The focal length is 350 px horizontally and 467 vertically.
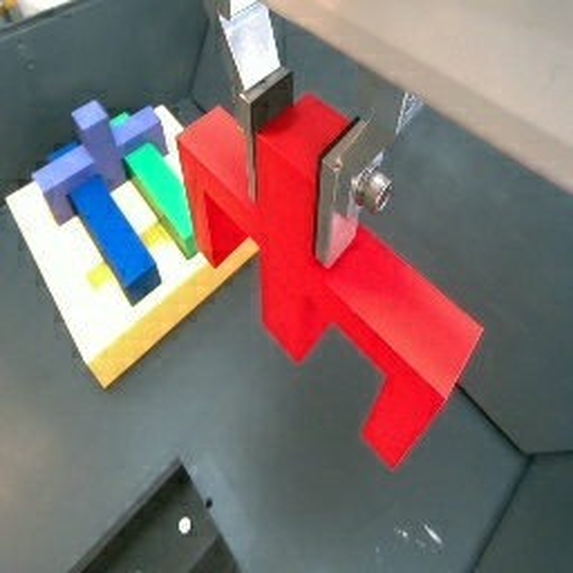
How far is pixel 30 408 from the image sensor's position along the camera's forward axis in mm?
379

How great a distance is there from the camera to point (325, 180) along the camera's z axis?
115 mm

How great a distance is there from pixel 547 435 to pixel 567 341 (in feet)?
0.25

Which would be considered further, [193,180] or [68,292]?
[68,292]

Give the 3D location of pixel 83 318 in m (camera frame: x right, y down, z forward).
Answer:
(-0.209, 0.026, 0.369)

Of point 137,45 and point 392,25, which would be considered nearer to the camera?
point 392,25

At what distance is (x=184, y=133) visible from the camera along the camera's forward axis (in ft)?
0.61

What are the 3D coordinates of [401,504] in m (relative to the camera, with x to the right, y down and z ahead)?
(0.123, 0.166, 0.351)

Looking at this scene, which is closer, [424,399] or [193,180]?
[424,399]

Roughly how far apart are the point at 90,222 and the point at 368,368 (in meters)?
0.34

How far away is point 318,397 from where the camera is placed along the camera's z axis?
397mm

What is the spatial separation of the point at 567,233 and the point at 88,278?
0.50m

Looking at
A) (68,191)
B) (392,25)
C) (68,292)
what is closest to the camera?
(392,25)

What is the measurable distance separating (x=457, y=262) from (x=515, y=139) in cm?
37.0

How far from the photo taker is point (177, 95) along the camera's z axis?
2.024 ft

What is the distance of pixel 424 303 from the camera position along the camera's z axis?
0.460ft

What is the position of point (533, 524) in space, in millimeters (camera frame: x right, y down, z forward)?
(238, 168, 325)

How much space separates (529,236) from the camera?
35.6cm

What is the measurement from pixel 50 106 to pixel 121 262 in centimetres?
27.7

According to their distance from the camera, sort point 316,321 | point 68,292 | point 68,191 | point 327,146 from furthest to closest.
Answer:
point 68,191
point 68,292
point 316,321
point 327,146

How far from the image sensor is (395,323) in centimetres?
13.6

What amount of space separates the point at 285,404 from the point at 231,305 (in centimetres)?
11.8

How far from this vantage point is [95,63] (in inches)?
20.22
